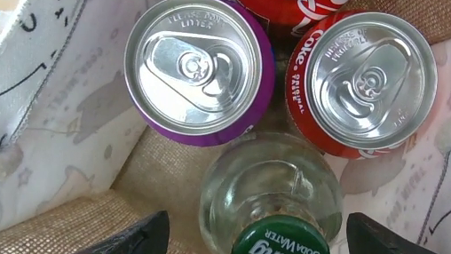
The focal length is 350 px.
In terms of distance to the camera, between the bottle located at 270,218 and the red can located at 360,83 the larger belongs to the red can.
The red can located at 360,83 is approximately 6 cm in width.
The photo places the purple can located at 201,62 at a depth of 13 cm.
